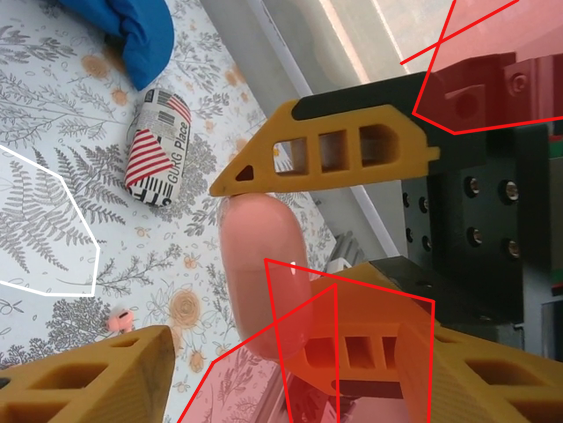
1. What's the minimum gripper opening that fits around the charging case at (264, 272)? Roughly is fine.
2 cm.
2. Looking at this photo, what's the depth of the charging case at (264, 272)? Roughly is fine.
8 cm.
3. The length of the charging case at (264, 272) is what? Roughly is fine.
4 cm.
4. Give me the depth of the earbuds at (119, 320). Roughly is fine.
30 cm.
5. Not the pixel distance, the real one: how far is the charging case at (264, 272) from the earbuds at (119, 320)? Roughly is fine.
27 cm.
